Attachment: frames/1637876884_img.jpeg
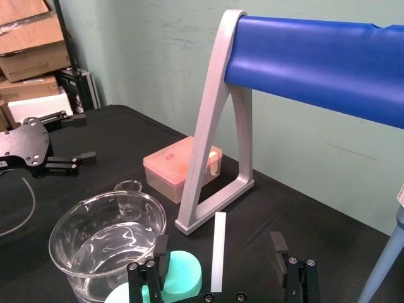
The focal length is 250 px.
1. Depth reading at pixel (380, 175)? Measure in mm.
about 573mm
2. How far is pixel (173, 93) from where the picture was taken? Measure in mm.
about 1039mm
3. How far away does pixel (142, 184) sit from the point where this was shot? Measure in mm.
about 446mm
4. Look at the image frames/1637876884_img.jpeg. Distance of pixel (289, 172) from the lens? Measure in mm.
about 761mm
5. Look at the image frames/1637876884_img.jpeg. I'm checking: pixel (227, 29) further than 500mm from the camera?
no
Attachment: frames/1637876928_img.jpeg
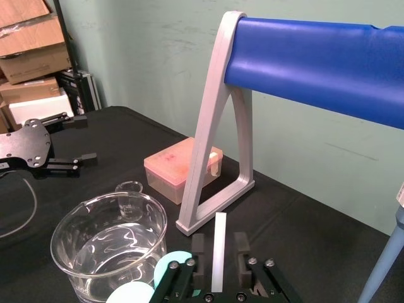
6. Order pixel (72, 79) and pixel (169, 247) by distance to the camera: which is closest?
pixel (169, 247)
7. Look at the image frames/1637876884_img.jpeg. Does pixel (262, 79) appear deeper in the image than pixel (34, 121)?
no
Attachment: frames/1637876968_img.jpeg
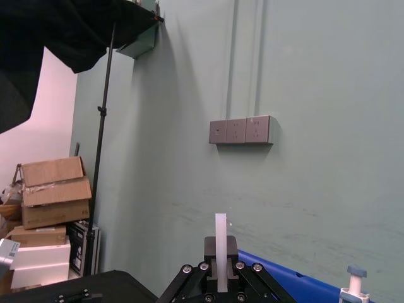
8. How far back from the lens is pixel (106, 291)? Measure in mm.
about 717mm
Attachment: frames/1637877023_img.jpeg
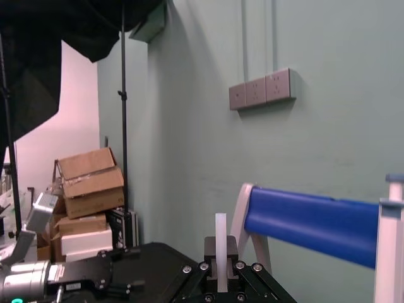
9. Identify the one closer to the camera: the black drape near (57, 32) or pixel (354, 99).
pixel (354, 99)
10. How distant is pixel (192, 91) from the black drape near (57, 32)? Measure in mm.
about 642mm
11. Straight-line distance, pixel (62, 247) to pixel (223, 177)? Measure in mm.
about 1198mm
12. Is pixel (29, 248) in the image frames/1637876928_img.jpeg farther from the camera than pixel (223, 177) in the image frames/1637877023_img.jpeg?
no
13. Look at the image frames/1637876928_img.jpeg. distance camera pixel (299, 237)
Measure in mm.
about 349mm
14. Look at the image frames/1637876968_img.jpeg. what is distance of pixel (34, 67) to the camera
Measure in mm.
about 1130mm
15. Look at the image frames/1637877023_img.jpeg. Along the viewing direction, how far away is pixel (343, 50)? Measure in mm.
about 640mm
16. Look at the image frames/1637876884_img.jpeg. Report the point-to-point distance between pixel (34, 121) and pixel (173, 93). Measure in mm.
about 744mm
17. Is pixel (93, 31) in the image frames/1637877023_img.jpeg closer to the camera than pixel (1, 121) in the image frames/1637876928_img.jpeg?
yes
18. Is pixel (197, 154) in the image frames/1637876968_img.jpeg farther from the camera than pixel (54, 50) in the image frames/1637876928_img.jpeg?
no
